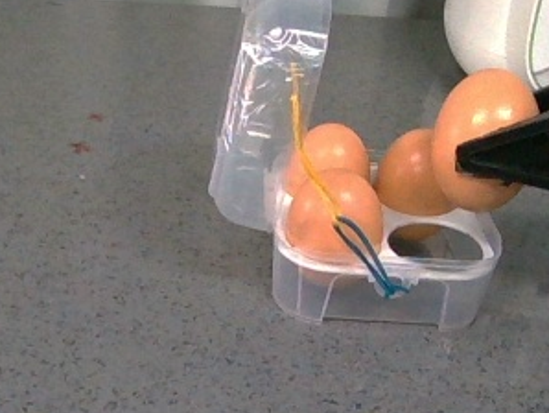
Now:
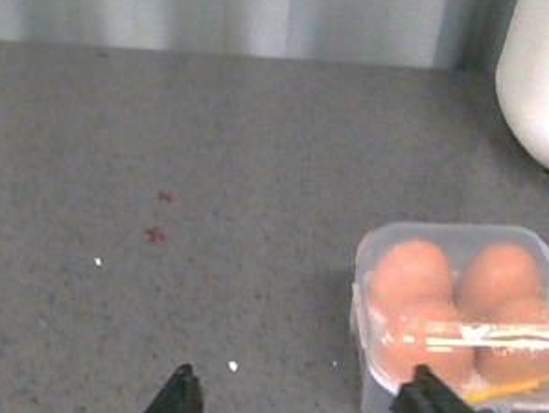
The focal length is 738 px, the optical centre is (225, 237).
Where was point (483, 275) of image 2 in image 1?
[400, 157]
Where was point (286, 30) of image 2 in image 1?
out of view
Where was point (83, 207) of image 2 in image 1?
[11, 125]
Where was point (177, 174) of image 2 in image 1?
[112, 98]
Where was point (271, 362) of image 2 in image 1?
[184, 253]
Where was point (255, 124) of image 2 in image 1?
[199, 60]
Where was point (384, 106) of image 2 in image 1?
[333, 46]
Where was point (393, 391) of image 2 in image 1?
[297, 262]
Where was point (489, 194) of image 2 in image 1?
[430, 118]
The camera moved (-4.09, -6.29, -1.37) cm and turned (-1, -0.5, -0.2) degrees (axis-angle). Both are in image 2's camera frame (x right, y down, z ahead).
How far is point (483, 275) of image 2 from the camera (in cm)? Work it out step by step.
In image 1: (400, 157)
Lens distortion: small
Without the rotation = (400, 157) rotated by (1, 0.5, 0.2) degrees = (407, 144)
Parallax in y = 144 − 275 = -131 px
Pixels from centre = 144 − 237 = -93 px
Depth = (focal length × move down − pixels from centre × move ahead) ÷ parallax = (738 × (-6.29) − (-93) × (-1.37)) ÷ (-131) = (-4642.02 − 127.41) ÷ (-131) = -4769.43 ÷ (-131) = 36.4 cm
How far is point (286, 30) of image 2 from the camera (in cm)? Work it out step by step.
In image 1: out of view, so can't triangulate
Depth by eye ≈ 73.7 cm
